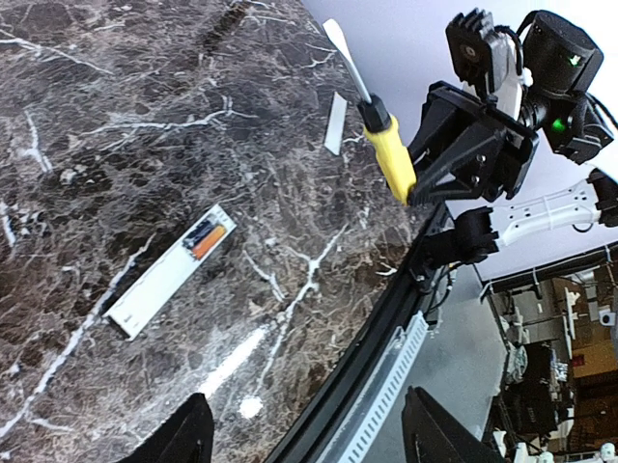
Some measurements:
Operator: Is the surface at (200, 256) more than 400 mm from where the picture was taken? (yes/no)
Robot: No
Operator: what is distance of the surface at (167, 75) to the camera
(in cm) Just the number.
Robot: 34.0
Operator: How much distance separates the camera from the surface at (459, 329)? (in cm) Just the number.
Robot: 63.1
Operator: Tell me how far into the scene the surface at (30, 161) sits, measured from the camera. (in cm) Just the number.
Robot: 21.6
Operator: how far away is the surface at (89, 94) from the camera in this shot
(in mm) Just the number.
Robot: 269
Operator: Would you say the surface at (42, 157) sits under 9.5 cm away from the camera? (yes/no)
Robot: No
